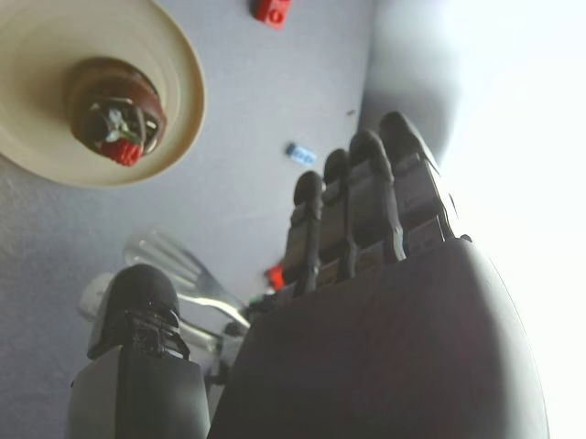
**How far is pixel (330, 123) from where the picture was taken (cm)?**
Roughly 34.2 cm.

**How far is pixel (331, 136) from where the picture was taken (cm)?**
Roughly 35.5 cm.

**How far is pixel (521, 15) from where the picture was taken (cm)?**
Roughly 21.7 cm.

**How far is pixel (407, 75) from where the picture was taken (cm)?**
Roughly 30.6 cm.

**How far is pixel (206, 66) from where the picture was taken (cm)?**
Roughly 24.6 cm.

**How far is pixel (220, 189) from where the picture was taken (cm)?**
Roughly 31.6 cm.

